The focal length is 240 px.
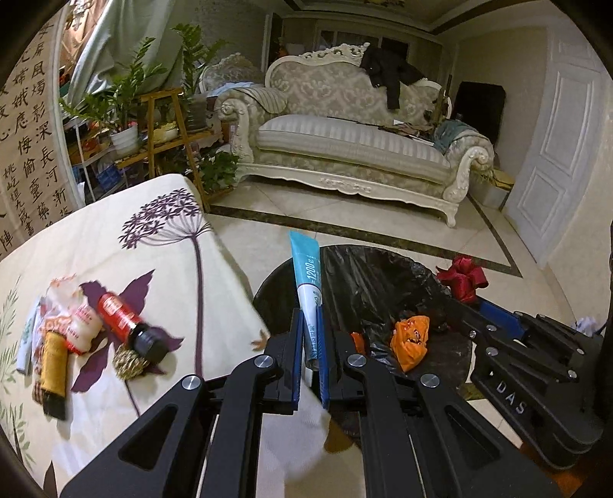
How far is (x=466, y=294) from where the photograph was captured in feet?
0.47

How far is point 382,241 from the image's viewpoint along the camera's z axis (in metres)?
1.29

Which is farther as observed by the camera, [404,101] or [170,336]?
[404,101]

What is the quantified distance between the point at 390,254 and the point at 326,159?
1.20 metres

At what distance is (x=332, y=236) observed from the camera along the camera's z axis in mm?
1273

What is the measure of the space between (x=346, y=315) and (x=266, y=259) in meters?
0.83

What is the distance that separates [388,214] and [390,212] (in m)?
0.04

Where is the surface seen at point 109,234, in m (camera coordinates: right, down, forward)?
(-0.246, -0.029, 0.211)

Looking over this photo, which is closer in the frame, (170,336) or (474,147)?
(170,336)

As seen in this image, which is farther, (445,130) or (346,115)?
(346,115)

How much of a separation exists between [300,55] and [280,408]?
237.2 cm

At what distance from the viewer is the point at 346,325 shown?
1.047ft

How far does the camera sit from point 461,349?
0.23 meters

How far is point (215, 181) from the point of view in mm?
1251

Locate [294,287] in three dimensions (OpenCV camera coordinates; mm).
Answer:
(-20, 40, 318)

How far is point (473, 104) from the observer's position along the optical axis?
7.545 feet

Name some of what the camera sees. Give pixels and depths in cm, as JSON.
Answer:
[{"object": "orange wrapper", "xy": [410, 340], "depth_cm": 28.4}, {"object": "blue-and-white tube", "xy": [306, 276], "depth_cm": 13.7}, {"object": "floral tablecloth", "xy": [161, 229], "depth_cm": 22.1}]

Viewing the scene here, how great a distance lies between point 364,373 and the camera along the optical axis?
2.74 inches
